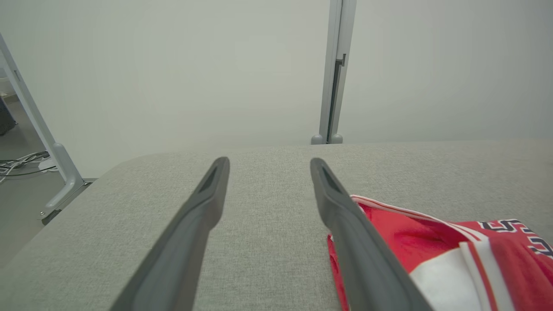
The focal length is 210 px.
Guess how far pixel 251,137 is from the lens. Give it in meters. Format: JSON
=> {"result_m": 0.767}
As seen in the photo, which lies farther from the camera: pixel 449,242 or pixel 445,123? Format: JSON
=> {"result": "pixel 445,123"}
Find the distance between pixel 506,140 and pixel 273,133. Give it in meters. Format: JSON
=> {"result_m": 0.606}
